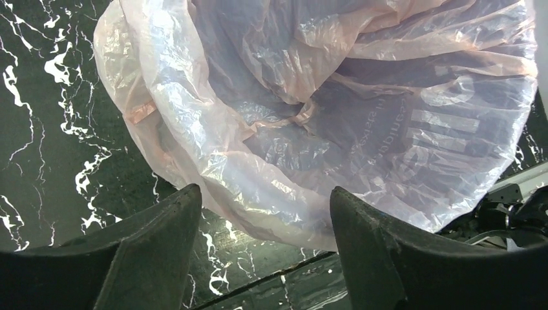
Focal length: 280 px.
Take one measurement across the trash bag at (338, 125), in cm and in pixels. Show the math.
Physical size ≈ 25.3 cm
Endpoints: (127, 125), (523, 125)
Size in pixels = 523 - 127 = 396 px
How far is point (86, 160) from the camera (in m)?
0.36
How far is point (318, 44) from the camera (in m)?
0.28
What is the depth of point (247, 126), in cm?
34.8
